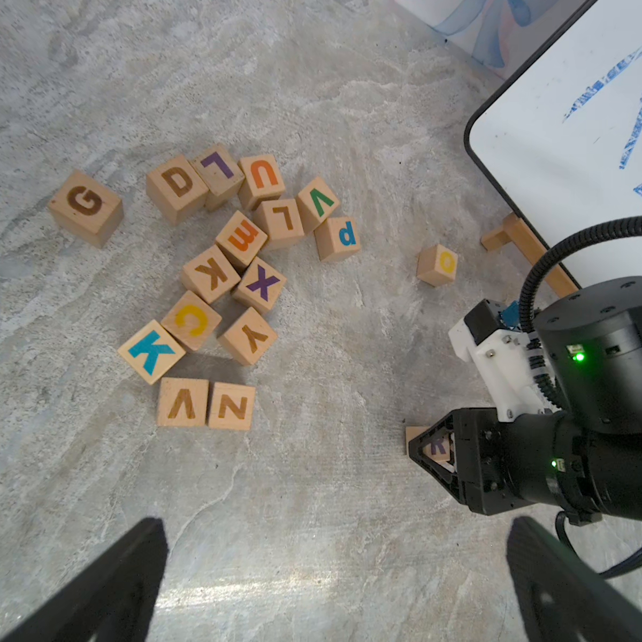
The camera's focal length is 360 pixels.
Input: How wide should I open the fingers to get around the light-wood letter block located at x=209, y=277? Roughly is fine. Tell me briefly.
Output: The light-wood letter block located at x=209, y=277 is approximately 3 cm in width.
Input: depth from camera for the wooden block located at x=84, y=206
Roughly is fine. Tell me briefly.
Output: The estimated depth of the wooden block located at x=84, y=206 from the camera is 23 cm.
